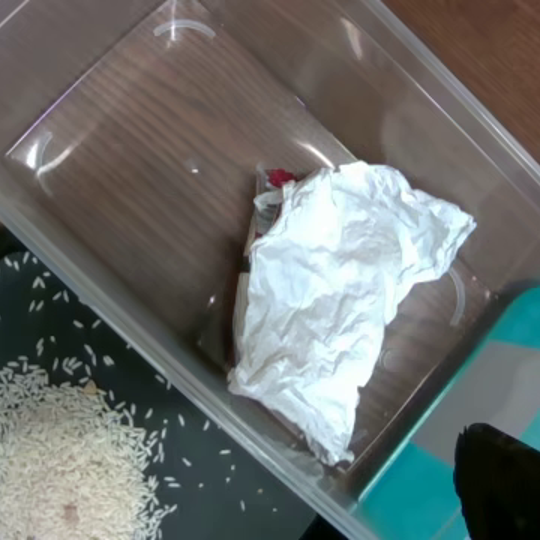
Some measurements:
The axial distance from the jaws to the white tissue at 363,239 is 18.5 cm.
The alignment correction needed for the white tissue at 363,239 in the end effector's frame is 7.8 cm to the right and 3.3 cm down.
